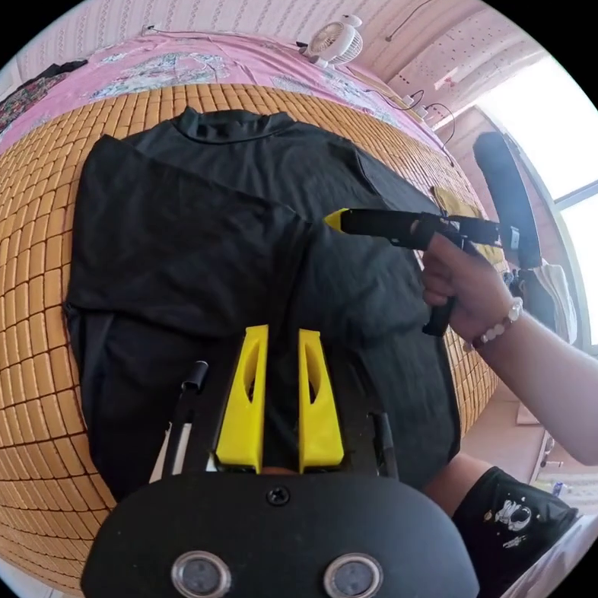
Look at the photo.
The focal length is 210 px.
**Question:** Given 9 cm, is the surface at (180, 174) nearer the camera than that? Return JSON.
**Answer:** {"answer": false}

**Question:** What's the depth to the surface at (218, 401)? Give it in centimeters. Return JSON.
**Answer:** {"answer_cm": 7.1}

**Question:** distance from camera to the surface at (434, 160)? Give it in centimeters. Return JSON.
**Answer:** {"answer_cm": 56.5}

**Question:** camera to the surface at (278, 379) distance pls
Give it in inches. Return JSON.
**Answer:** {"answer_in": 6.9}

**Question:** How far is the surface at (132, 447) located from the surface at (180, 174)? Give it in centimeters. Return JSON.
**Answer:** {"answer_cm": 26.5}

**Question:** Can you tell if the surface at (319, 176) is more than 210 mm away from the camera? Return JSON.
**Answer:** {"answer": true}

